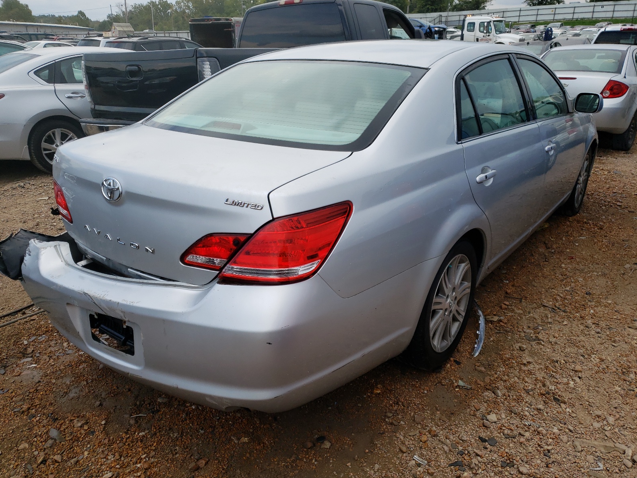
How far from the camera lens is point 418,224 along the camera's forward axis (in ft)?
6.91

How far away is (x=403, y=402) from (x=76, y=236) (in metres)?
1.66

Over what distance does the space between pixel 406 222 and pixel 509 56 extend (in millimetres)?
1861

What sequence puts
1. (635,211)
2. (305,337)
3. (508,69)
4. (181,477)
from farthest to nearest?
(635,211), (508,69), (181,477), (305,337)

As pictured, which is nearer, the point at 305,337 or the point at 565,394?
the point at 305,337

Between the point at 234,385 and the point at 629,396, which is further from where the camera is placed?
the point at 629,396

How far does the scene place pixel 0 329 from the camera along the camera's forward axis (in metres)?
3.05

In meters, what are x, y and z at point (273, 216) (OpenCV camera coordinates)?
(-0.15, -0.07, 1.68)

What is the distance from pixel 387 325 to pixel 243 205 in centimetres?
79

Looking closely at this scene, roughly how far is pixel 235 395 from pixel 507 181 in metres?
1.89

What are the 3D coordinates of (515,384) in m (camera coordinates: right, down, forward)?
(0.98, 0.73, 2.60)

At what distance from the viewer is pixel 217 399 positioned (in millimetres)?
1819

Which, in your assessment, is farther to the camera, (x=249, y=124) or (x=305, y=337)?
(x=249, y=124)

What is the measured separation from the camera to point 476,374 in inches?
106

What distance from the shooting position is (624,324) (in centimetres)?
314

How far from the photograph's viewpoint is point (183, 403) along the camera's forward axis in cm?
245

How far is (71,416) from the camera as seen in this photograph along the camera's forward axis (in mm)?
2351

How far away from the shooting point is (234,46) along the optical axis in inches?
411

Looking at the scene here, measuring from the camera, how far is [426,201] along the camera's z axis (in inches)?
85.2

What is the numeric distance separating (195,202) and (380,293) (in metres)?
0.76

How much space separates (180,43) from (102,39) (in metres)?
3.00

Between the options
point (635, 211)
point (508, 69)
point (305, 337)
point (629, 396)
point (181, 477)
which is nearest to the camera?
point (305, 337)

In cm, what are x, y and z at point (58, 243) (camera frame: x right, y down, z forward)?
(-114, 2, 229)
